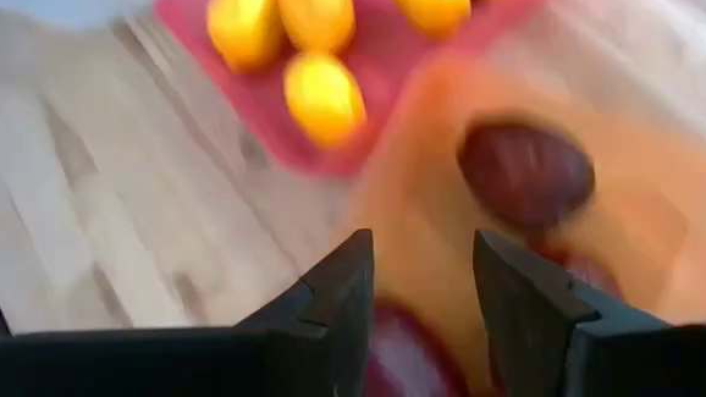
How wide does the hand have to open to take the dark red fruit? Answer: 6.8 cm
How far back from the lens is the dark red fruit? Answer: 20.5 cm
